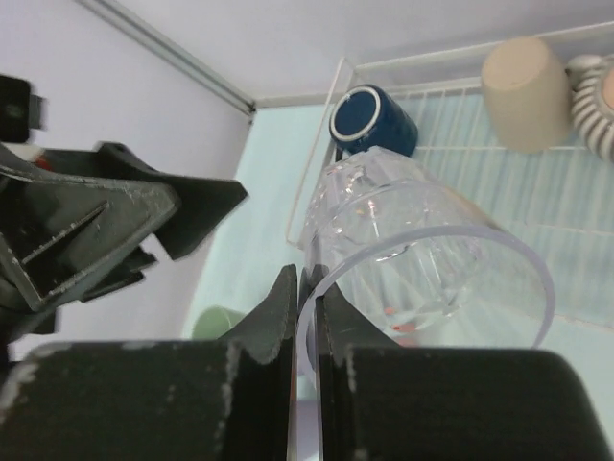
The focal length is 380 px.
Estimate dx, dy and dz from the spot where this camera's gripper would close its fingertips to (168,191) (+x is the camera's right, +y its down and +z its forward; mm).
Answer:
(-65, -36, 25)

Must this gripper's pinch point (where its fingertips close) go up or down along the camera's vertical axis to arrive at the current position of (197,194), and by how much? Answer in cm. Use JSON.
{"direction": "up", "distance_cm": 4.1}

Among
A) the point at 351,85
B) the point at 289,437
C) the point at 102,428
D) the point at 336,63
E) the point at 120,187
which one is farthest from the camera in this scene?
the point at 336,63

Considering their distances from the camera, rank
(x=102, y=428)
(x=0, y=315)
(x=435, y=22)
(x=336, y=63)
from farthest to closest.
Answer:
1. (x=336, y=63)
2. (x=435, y=22)
3. (x=0, y=315)
4. (x=102, y=428)

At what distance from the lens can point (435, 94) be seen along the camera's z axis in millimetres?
508

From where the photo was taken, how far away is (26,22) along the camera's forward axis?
0.547 m

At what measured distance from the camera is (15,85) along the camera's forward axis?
0.240m

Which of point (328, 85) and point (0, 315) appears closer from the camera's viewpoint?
point (0, 315)

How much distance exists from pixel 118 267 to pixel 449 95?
17.75 inches

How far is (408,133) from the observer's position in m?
0.464

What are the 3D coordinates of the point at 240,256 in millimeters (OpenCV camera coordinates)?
(-133, 46, 706)

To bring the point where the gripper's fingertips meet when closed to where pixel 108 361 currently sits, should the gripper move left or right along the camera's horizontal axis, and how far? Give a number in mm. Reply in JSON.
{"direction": "left", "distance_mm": 17}

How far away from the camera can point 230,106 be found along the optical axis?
825 mm

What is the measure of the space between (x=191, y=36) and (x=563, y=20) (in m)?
0.545

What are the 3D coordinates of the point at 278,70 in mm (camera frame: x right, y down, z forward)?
(-58, -286, 661)

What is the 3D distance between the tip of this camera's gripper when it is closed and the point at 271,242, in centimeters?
51.9

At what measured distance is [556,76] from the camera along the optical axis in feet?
1.033

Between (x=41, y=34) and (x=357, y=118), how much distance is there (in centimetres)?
50.4

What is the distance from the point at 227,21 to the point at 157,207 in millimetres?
498

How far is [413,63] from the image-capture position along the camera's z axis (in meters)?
0.455

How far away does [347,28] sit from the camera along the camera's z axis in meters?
0.493

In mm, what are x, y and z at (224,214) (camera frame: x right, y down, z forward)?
(-56, -12, 242)

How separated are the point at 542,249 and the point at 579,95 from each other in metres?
0.160

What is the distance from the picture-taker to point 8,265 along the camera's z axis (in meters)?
0.175

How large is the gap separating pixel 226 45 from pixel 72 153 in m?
0.455

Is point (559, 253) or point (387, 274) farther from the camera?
point (559, 253)

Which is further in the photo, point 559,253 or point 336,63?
point 336,63
